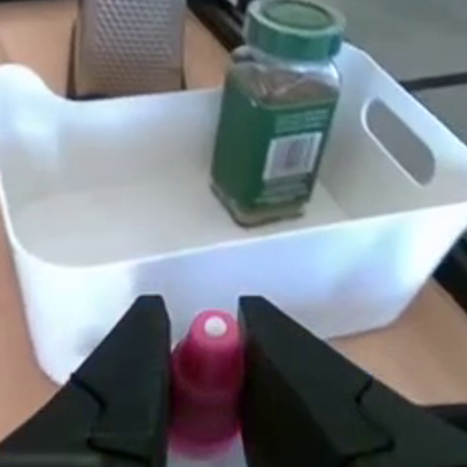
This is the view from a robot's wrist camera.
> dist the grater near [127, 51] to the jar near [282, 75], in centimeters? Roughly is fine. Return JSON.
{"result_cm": 13}
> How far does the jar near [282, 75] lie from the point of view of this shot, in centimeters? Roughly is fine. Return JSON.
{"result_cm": 29}
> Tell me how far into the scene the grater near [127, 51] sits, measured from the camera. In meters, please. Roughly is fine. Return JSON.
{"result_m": 0.40}
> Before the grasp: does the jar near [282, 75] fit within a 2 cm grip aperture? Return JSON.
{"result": false}
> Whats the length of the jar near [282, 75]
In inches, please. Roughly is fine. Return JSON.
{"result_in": 4}
